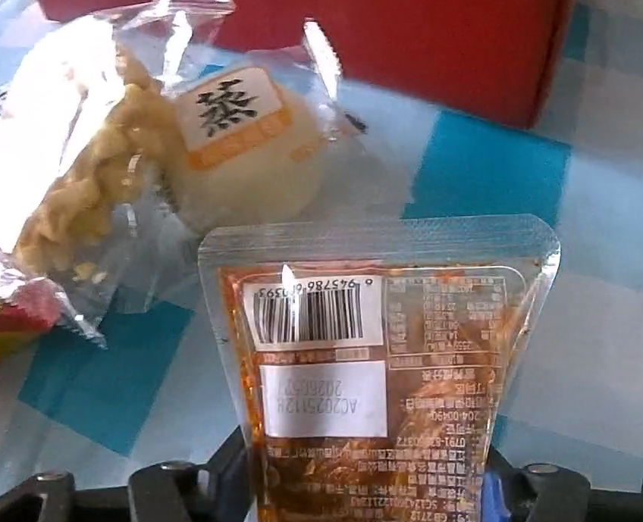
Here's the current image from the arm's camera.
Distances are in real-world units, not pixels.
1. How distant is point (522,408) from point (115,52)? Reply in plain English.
Between point (115,52) and point (522,408), the distance is 170 mm.
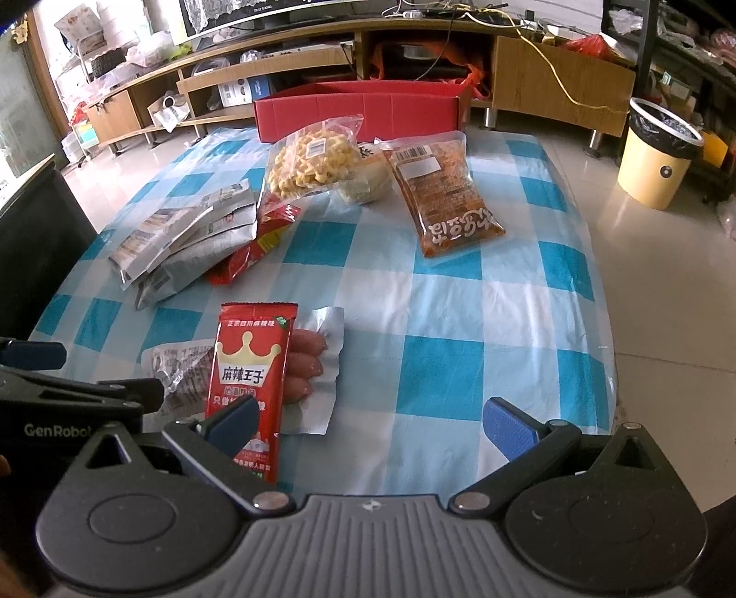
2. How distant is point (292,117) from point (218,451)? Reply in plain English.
Between point (218,451) and point (292,117), the distance is 451 mm.
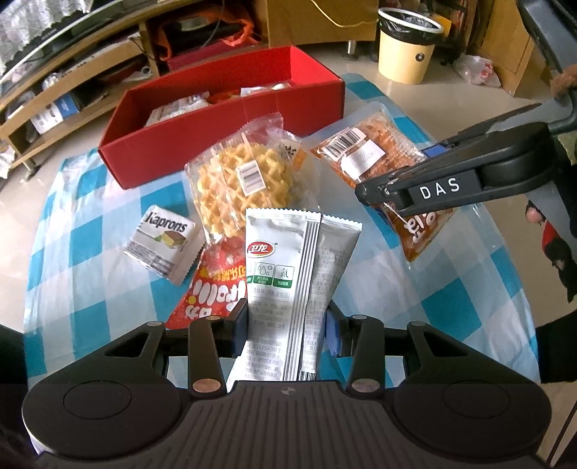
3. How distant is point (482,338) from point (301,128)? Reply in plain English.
Between point (301,128) and point (482,338), the distance is 303 mm.
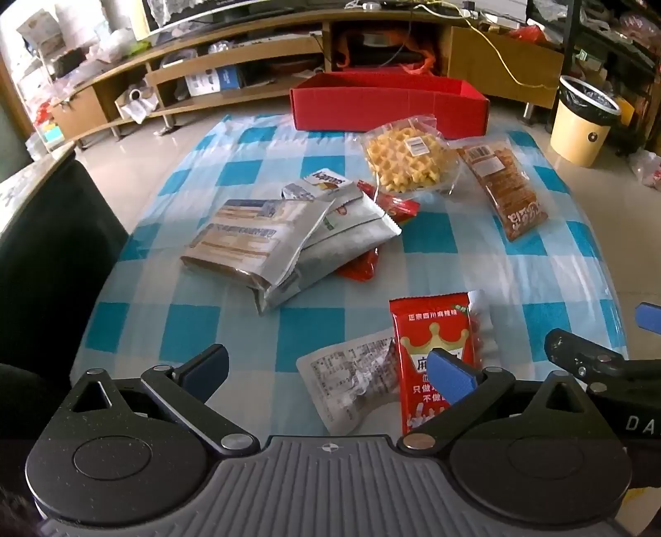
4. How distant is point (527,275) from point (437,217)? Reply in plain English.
Between point (437,217) and point (527,275), the distance is 113 mm.
